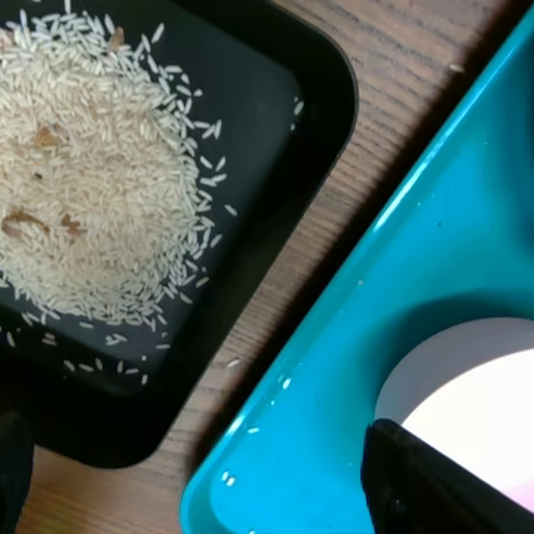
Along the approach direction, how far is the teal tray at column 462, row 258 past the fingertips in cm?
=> 11.4
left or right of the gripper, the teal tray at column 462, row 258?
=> right
